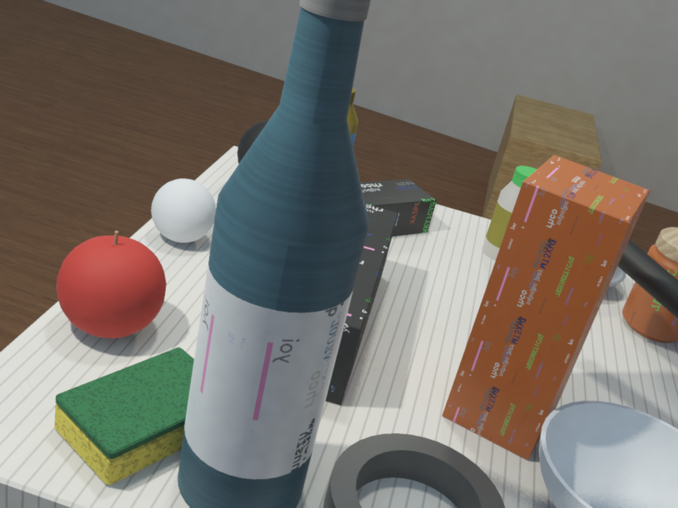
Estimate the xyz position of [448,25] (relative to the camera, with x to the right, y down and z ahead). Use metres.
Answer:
(0.489, -1.023, 3.534)

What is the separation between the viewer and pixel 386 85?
3.750m

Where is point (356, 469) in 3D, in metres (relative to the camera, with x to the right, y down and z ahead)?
(0.010, 0.129, 0.473)

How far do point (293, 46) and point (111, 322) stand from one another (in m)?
0.272

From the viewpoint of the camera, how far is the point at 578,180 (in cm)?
50.1

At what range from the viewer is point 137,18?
4.141 meters

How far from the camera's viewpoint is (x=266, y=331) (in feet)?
1.248

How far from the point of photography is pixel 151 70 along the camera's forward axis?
3.670 meters

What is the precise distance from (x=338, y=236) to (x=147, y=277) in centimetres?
22.6

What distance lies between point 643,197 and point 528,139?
2.274 metres

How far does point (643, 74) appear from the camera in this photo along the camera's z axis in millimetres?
3299

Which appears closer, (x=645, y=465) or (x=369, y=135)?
(x=645, y=465)

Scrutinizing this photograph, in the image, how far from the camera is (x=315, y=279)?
37.0 centimetres

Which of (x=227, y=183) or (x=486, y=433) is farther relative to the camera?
(x=486, y=433)

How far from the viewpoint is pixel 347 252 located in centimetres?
37.3

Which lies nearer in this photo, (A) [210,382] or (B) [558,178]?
(A) [210,382]

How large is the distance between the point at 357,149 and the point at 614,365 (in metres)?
2.711
